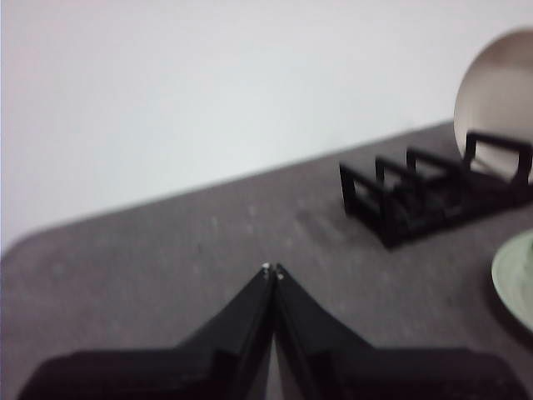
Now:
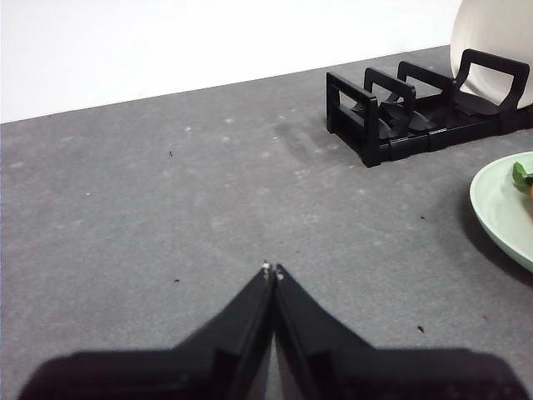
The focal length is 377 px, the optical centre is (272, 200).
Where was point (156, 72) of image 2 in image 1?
[184, 171]
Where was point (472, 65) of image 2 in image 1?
[478, 143]
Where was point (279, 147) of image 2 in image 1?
[301, 234]
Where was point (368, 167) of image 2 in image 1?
[389, 250]
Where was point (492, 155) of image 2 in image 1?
[510, 231]
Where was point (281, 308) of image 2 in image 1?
on the gripper
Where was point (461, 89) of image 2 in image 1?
[471, 168]
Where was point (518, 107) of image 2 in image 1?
[529, 181]
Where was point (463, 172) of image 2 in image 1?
[483, 249]
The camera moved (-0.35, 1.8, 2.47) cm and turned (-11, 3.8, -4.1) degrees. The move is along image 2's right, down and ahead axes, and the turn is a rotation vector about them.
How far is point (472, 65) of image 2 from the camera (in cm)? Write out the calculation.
Match in image 1: (478, 143)
Lens distortion: small
Without the rotation = (478, 143) rotated by (11, -3.8, 4.1) degrees = (461, 84)
Disparity in y = 84 − 65 = 19 px
Pixels from centre = 84 − 200 = -116 px
Depth = (focal length × move down − pixels from centre × move ahead) ÷ disparity = (377 × 1.8 − (-116) × 2.47) ÷ 19 = (678.6 − (-286.52)) ÷ 19 = 965.12 ÷ 19 = 50.8 cm
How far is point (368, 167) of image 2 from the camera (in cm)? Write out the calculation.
Match in image 1: (389, 250)
Lens distortion: small
Without the rotation = (389, 250) rotated by (11, -3.8, 4.1) degrees = (360, 184)
Disparity in y = 184 − 167 = 17 px
Pixels from centre = 184 − 200 = -16 px
Depth = (focal length × move down − pixels from centre × move ahead) ÷ disparity = (377 × 1.8 − (-16) × 2.47) ÷ 17 = (678.6 − (-39.52)) ÷ 17 = 718.12 ÷ 17 = 42.2 cm
